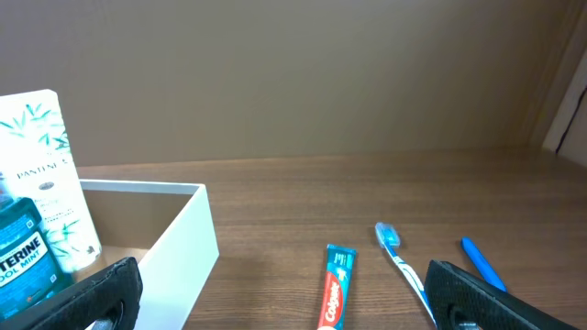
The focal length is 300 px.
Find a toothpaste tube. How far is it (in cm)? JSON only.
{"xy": [341, 255], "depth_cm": 34.8}
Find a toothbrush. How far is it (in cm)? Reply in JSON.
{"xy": [388, 237], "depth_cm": 37.2}
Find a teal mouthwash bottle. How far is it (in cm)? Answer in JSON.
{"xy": [33, 279], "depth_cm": 26.3}
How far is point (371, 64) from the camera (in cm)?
55.2
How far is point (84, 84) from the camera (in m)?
0.55
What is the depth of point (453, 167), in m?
0.56
